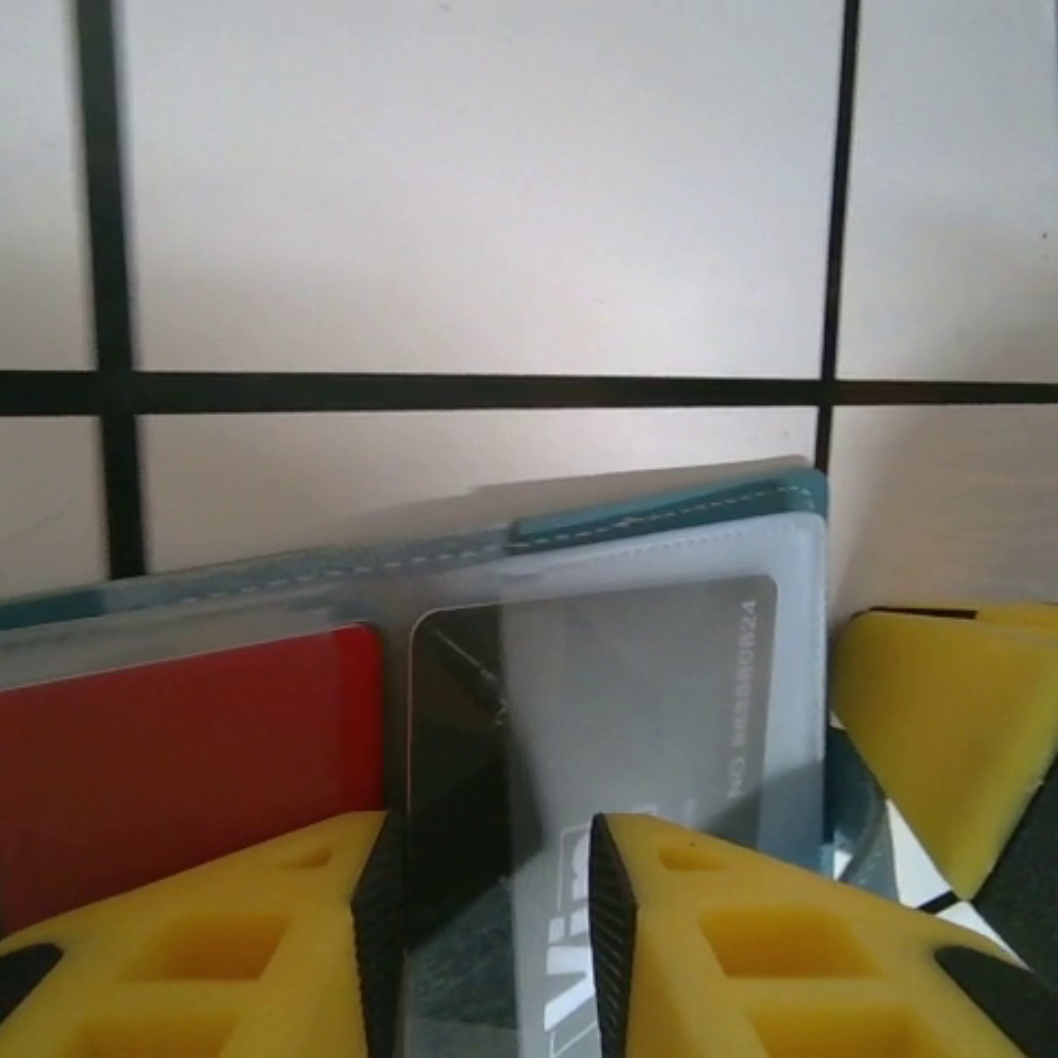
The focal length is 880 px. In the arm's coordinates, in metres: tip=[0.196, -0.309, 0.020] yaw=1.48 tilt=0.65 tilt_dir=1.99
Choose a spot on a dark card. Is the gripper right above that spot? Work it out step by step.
Dark card: at (644, 684)
Going straight down, the gripper lands at: (476, 834)
Error right in the image ≈ 0.024 m
Error up in the image ≈ 0.013 m
Image right, in the arm's axes = (cos(yaw), sin(yaw)) = (cos(1.48), sin(1.48)) = (0.091, 0.996)
Image up, in the arm's axes = (-sin(yaw), cos(yaw)) = (-0.996, 0.091)
Move = error right * image right + error up * image up = 0.024 * (0.091, 0.996) + 0.013 * (-0.996, 0.091) = (-0.011, 0.025) m
Target = tip + move = (0.196, -0.309) + (-0.011, 0.025) = (0.185, -0.284) m
Length of the move = sqrt((-0.011)^2 + 0.025^2) = 0.027 m
Lined up (within 0.02 m)? 0.027 >= 0.02, so no
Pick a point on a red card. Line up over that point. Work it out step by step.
Red card: at (115, 739)
Going straight down, the gripper lands at: (476, 834)
Error right in the image ≈ -0.037 m
Error up in the image ≈ 0.018 m
Image right, in the arm's axes = (cos(yaw), sin(yaw)) = (cos(1.48), sin(1.48)) = (0.091, 0.996)
Image up, in the arm's axes = (-sin(yaw), cos(yaw)) = (-0.996, 0.091)
Move = error right * image right + error up * image up = -0.037 * (0.091, 0.996) + 0.018 * (-0.996, 0.091) = (-0.021, -0.035) m
Target = tip + move = (0.196, -0.309) + (-0.021, -0.035) = (0.175, -0.344) m
Length of the move = sqrt((-0.021)^2 + (-0.035)^2) = 0.041 m
Already lined up (within 0.02 m)? 0.041 >= 0.02, so no
